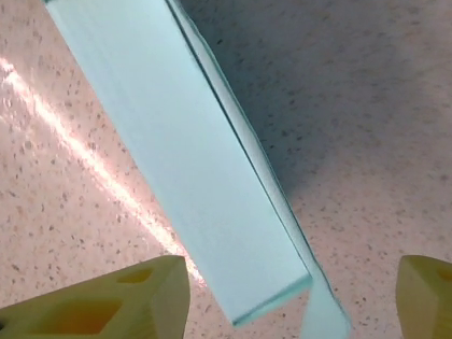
In the direction the gripper is pointing, how far off is the box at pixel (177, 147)? roughly 7.4 cm
Which way to the box from the tool tip, left or right? left
